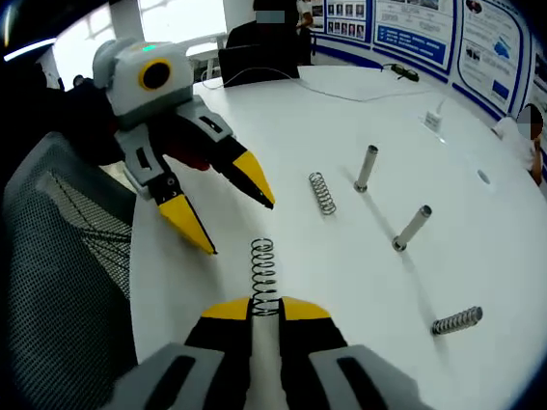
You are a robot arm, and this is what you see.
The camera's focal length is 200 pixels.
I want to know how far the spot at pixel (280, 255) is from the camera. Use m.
Close to 0.180 m.
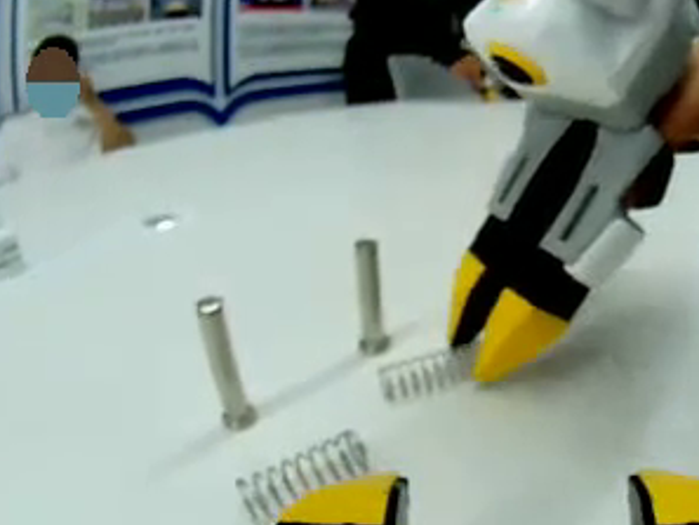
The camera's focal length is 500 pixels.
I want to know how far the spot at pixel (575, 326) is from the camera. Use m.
Close to 0.257 m.
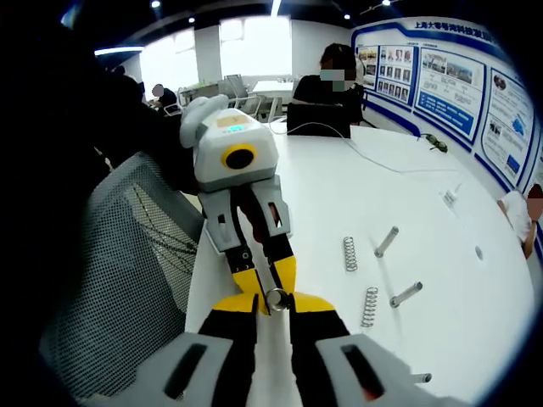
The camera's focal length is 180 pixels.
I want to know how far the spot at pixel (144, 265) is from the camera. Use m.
Close to 0.175 m.
